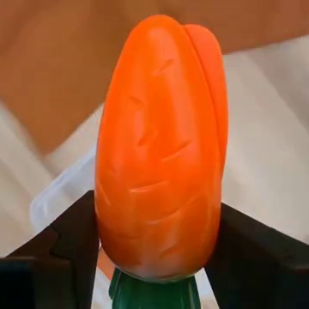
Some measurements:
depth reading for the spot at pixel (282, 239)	74 mm
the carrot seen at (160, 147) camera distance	65 mm
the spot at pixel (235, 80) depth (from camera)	274 mm
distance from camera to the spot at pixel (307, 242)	304 mm
